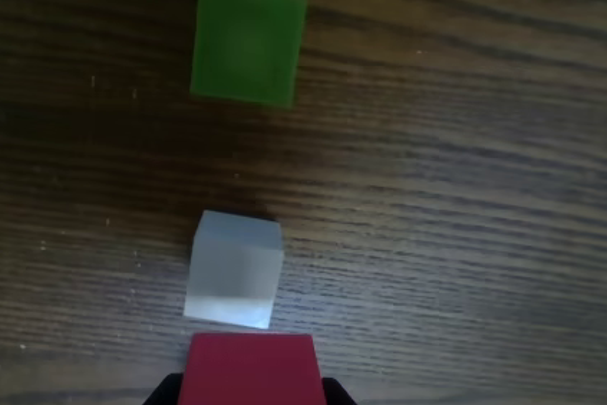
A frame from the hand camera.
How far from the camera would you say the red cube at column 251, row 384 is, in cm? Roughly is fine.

8 cm.

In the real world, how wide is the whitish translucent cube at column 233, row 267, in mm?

27 mm.

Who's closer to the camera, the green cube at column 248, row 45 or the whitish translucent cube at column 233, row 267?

The green cube.

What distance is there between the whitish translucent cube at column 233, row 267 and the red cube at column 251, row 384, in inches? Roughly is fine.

2 in.

